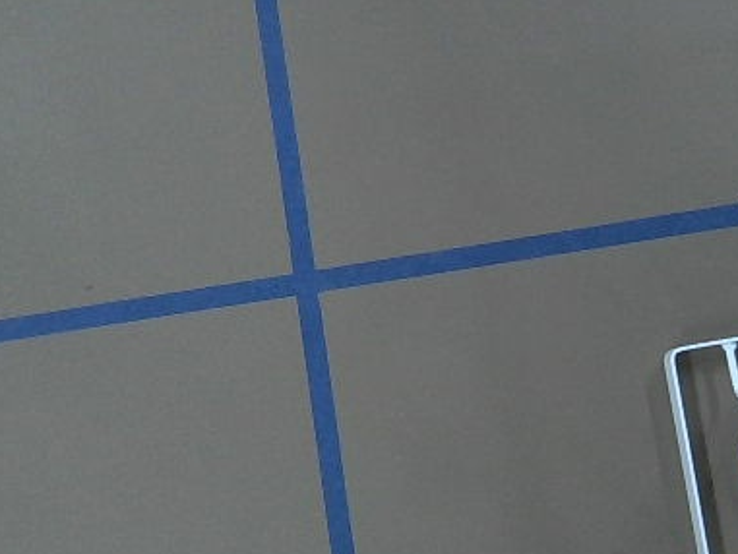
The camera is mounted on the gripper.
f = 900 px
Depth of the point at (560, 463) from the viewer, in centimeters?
approx. 38.0 centimeters
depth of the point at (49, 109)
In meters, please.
approx. 0.430 meters
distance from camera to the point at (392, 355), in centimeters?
approx. 39.6 centimeters
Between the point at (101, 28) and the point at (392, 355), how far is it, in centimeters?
approx. 20.4 centimeters
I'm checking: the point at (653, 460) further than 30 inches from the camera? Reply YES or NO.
NO
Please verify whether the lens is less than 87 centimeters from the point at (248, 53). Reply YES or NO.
YES
